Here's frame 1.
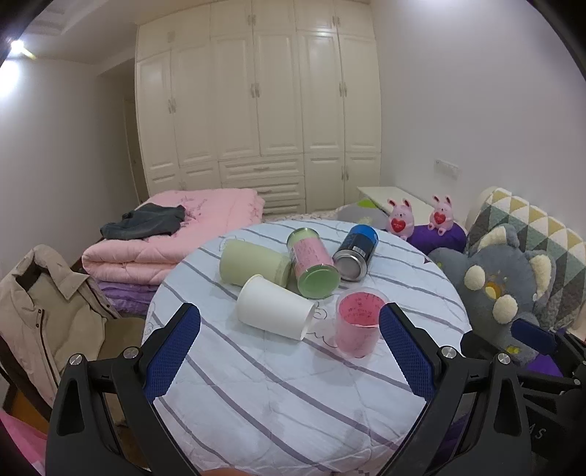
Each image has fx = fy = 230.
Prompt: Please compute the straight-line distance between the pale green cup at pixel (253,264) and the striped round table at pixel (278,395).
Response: ~19.5cm.

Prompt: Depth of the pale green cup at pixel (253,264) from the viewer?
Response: ~33.9cm.

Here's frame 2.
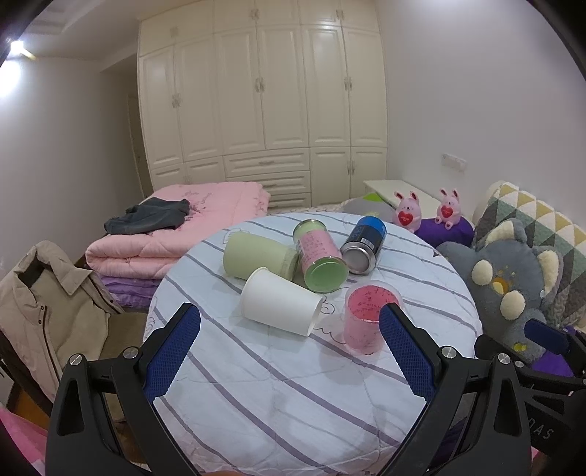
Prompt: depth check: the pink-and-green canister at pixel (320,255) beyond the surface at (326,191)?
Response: No.

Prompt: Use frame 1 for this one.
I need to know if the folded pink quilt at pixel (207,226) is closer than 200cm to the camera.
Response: Yes.

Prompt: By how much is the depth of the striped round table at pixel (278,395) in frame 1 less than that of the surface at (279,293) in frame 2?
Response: 5.2cm.

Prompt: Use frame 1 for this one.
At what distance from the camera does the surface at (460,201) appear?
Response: ~103.6cm.

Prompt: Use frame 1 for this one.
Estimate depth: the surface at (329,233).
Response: ~52.9cm.

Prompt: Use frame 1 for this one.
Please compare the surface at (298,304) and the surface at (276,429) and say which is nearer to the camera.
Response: The surface at (276,429).

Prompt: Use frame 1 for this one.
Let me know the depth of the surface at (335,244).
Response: ~48.1cm.

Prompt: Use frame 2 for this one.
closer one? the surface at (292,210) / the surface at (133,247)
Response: The surface at (133,247).

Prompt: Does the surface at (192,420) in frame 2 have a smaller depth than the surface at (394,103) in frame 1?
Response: Yes.

